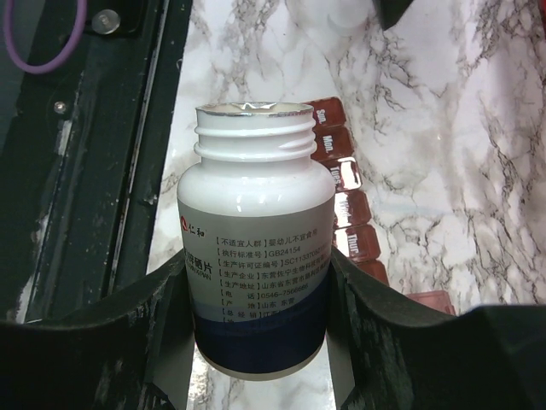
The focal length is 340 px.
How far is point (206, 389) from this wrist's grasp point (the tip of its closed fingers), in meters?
0.17

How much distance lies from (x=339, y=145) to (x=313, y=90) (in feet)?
0.24

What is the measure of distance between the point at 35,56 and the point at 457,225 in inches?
17.38

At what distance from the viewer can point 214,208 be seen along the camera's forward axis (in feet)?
0.29

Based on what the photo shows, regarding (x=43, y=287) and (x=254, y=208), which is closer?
(x=254, y=208)

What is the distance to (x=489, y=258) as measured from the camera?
0.897 ft

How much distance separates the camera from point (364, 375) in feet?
0.25

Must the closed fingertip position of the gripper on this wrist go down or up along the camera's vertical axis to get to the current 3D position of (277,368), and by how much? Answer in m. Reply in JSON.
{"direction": "down", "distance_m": 0.033}

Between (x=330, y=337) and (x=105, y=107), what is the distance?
313mm

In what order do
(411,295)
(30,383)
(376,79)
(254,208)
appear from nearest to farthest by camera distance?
(30,383)
(254,208)
(411,295)
(376,79)

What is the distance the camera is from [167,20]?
351mm

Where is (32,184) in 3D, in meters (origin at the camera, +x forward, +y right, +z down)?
(0.308, -0.226, -0.021)

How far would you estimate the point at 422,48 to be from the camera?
0.32 m

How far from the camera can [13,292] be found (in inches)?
11.21

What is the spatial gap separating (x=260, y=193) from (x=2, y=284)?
1.029 ft

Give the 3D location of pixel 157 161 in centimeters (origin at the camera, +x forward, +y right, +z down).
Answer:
(31.5, -11.1, -4.3)

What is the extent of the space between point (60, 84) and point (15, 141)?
0.230 feet

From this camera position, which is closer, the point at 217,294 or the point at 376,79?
the point at 217,294

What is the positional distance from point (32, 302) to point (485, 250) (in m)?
0.39

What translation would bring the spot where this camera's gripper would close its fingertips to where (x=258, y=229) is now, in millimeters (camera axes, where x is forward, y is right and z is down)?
(-60, 2, -14)

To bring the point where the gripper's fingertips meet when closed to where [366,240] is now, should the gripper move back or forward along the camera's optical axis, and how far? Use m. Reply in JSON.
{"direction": "forward", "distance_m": 0.110}

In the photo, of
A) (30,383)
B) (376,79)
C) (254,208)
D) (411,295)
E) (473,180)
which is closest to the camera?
(30,383)

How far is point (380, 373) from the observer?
0.211 feet

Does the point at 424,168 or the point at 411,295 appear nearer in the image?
the point at 411,295

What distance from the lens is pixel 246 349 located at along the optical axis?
0.10 meters

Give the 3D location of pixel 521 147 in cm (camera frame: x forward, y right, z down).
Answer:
(29.4, 21.9, -5.3)

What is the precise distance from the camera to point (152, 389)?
8.4cm
